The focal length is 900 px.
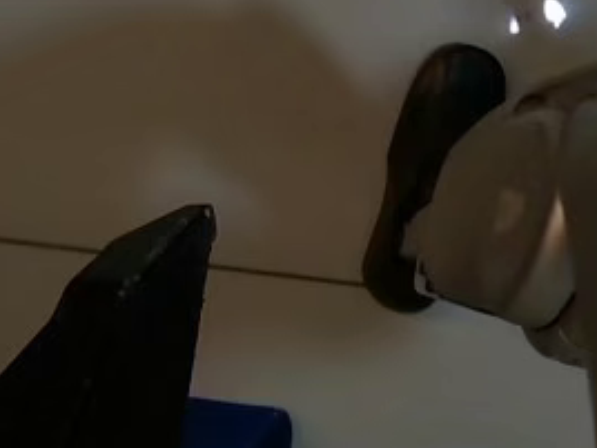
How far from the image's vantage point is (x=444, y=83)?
54.9 centimetres

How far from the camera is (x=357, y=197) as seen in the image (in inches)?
23.16

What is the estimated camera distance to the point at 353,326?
1.993 ft

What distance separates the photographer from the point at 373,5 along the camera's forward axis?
566 mm

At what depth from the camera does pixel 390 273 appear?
1.871 ft

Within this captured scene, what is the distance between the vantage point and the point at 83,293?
3.48 inches

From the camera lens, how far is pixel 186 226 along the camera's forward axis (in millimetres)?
107

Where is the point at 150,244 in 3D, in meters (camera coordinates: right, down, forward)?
(-0.016, 0.002, 0.100)

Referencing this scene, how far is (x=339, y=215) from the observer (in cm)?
59.0

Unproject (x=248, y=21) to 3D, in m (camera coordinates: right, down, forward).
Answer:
(-0.031, -0.127, 0.561)

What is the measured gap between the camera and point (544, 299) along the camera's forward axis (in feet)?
0.897

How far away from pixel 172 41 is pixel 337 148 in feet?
0.404

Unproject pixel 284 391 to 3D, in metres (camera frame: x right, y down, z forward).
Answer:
(-0.008, 0.109, 0.608)
